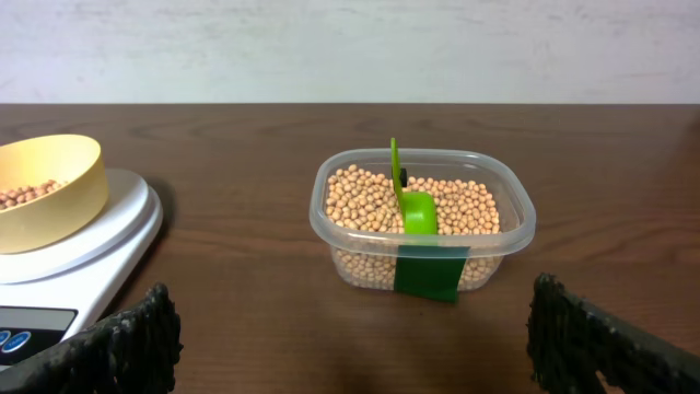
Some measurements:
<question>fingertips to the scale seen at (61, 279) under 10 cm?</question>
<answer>No.</answer>
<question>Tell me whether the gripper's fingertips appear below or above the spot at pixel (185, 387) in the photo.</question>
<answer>Above.</answer>
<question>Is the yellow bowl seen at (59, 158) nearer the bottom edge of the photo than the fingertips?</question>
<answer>No.</answer>
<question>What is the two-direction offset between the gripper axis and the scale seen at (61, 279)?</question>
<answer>Left: 21.6 cm; down: 9.7 cm.</answer>
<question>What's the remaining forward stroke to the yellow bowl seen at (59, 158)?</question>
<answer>Approximately 23.3 cm.</answer>
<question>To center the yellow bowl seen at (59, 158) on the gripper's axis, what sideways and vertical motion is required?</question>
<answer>Left: 26.5 cm; down: 3.2 cm.</answer>
